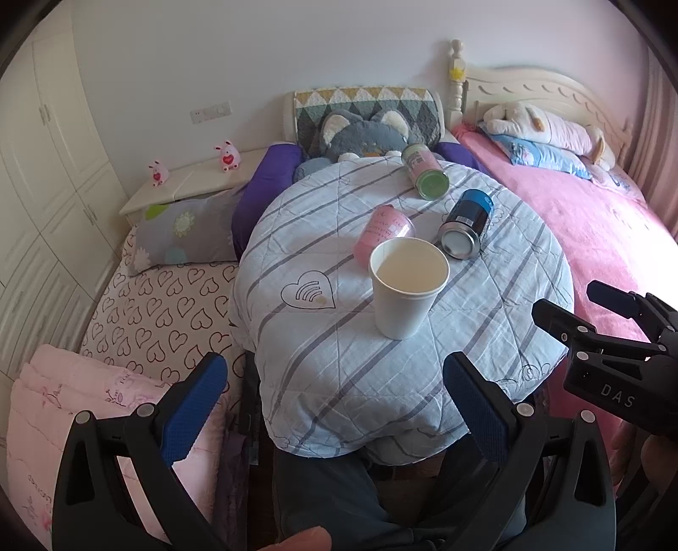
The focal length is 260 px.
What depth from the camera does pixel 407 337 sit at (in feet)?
0.880

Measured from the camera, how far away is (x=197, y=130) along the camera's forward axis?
1160 mm

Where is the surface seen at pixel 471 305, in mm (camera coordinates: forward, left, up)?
(286, -168, -32)

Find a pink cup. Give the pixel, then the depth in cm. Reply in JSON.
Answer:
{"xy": [384, 229], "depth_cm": 30.3}

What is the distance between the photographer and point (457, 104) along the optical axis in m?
0.992

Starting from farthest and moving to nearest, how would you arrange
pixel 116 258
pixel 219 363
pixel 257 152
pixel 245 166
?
pixel 116 258
pixel 257 152
pixel 245 166
pixel 219 363

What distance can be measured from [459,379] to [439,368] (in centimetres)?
16.8

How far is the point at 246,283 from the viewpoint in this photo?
0.354 metres

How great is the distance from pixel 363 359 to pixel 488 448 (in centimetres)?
19.9

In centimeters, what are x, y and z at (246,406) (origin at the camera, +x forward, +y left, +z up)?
(70.6, 26.8, -39.1)

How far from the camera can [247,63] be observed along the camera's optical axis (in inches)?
35.94

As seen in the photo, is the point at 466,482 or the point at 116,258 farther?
the point at 116,258

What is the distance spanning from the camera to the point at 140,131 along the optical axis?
1.088 meters

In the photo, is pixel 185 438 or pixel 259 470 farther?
pixel 259 470

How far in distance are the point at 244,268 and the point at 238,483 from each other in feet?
1.975

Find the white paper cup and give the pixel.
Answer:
[405, 292]

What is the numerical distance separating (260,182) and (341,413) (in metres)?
0.769

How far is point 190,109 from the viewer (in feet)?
3.474

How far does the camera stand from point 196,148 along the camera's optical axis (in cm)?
124.3
